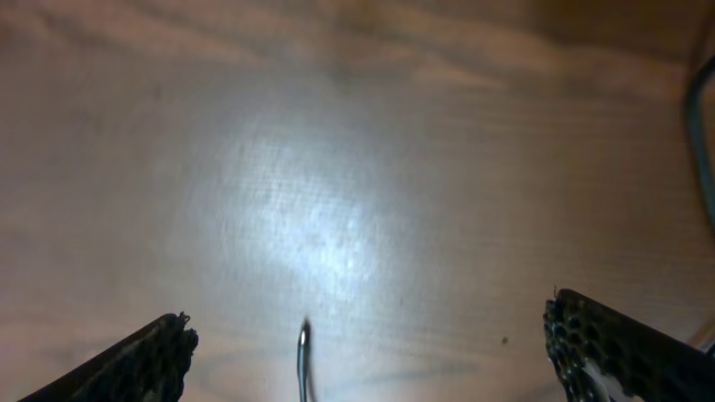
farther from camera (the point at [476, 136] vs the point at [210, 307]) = the point at [210, 307]
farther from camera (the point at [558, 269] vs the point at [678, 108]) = the point at [558, 269]
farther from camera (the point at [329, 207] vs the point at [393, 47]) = the point at [329, 207]
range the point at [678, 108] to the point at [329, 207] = 16.6 centimetres
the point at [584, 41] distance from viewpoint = 14.9 centimetres
